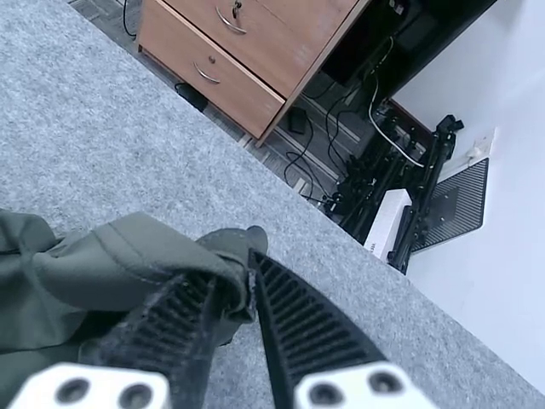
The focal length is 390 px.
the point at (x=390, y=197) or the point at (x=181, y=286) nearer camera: The point at (x=181, y=286)
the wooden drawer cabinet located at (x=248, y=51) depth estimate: 39.0 in
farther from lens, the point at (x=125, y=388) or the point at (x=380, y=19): The point at (x=380, y=19)
